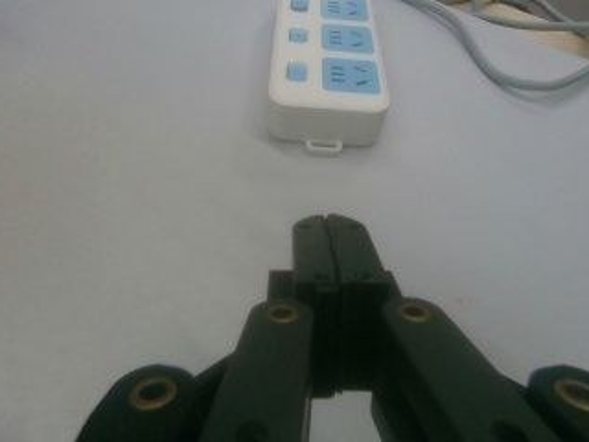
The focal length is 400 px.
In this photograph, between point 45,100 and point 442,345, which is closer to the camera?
point 442,345

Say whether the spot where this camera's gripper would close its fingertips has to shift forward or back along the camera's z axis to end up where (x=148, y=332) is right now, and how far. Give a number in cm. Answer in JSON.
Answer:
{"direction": "forward", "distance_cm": 6.0}

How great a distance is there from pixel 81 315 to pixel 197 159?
105mm

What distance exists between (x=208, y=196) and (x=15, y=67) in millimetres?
181

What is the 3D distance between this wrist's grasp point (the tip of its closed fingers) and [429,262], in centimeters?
11.3

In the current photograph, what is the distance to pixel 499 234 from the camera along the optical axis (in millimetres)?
220

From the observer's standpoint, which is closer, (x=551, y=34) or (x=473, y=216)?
(x=473, y=216)

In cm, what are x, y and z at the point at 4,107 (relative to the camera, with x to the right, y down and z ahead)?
(-18.3, -7.1, 24.8)

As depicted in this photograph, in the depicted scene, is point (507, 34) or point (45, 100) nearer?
point (45, 100)

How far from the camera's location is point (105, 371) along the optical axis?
0.162 meters

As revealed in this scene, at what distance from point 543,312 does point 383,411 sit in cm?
16.2

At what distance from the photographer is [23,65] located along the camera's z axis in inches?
10.78

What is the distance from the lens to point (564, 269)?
0.210 metres

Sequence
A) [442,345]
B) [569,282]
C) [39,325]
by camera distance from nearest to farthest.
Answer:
[442,345] < [39,325] < [569,282]

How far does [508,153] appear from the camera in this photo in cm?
26.0

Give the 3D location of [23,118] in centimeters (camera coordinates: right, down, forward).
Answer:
(-16.8, -6.3, 24.3)

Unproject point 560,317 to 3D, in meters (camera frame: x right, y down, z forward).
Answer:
(0.129, 0.047, 0.193)

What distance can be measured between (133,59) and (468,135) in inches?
9.50

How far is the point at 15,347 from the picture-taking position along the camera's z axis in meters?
0.164

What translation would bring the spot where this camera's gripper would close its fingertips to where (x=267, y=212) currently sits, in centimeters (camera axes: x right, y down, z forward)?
(-2.2, -1.1, 10.3)

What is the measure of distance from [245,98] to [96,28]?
0.471 feet

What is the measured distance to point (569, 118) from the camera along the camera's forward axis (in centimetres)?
28.7

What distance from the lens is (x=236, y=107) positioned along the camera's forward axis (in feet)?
0.867

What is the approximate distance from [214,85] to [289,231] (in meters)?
0.131

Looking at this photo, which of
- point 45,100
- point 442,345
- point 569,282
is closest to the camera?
point 442,345

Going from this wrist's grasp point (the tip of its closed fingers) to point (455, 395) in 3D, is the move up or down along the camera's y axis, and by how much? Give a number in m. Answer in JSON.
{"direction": "down", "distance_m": 0.016}

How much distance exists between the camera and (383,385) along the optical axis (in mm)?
72
